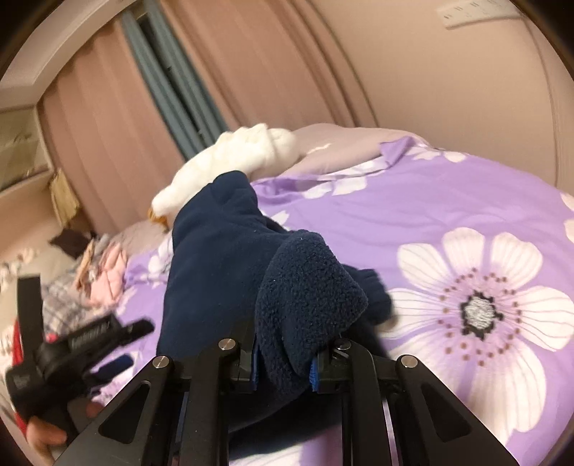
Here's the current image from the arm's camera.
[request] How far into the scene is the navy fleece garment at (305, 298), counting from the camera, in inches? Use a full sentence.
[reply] The range from the camera to the navy fleece garment at (305, 298) is 3.5 in.
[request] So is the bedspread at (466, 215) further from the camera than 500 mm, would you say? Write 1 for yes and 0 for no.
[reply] 0
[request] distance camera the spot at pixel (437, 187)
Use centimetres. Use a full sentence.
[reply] The spot at pixel (437, 187) lies at roughly 30.6 cm from the camera.
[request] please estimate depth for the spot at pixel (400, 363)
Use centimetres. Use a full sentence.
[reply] The distance between the lens and the spot at pixel (400, 363) is 6.6 cm.
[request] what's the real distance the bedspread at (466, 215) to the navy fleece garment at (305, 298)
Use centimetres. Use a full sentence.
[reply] The segment joining the bedspread at (466, 215) and the navy fleece garment at (305, 298) has a length of 28.0 cm.
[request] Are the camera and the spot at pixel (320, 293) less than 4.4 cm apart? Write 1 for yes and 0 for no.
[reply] 0
